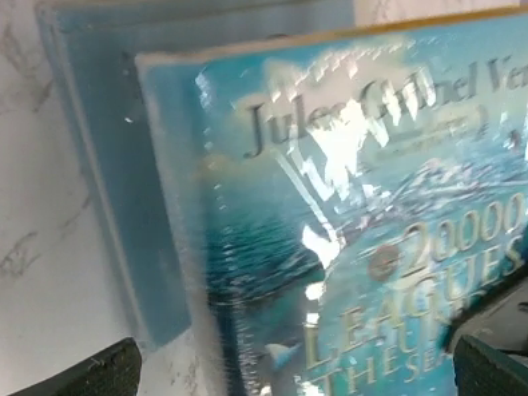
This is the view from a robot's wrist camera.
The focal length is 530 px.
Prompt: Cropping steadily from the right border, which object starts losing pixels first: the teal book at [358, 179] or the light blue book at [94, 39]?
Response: The teal book

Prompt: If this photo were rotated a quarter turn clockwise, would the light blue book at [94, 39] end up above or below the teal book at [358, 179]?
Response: Above

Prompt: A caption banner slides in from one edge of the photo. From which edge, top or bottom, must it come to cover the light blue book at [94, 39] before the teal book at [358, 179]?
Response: Top

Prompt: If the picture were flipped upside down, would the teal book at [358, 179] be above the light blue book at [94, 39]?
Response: Yes

